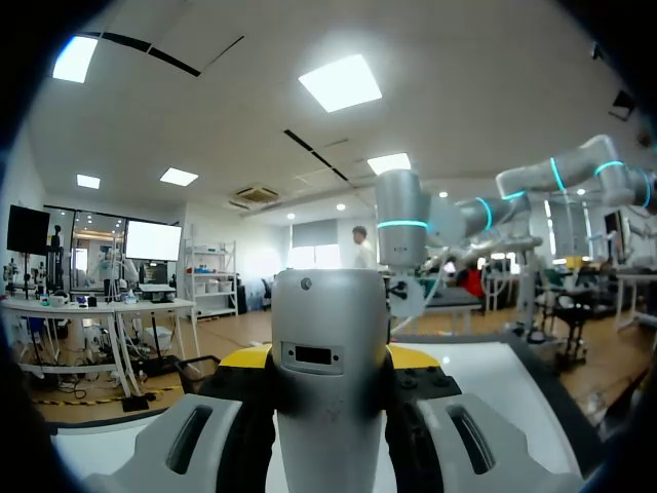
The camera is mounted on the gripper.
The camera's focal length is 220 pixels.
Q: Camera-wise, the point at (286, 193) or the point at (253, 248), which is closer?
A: the point at (286, 193)
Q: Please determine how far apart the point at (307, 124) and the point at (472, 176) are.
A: ~305 centimeters
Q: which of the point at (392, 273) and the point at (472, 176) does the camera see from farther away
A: the point at (472, 176)
